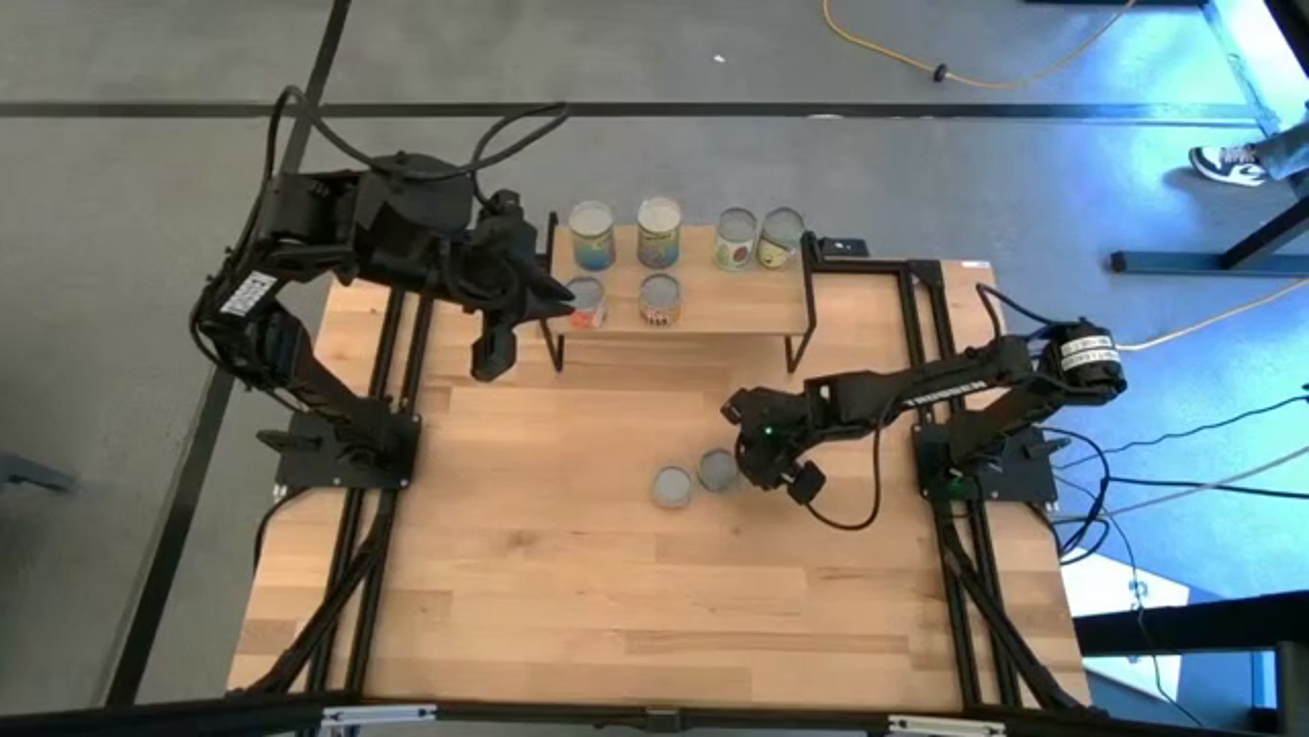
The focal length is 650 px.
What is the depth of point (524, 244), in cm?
54.0
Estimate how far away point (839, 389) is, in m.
0.801
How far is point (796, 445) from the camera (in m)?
0.881
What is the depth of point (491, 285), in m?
0.560
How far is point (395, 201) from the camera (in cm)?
46.4
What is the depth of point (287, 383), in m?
0.706
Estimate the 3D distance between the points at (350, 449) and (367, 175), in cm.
52.6
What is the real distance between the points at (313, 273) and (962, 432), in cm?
81.2
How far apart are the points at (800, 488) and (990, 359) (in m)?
0.329
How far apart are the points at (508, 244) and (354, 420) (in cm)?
47.0
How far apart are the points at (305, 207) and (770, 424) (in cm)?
55.5
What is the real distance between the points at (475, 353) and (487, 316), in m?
0.036
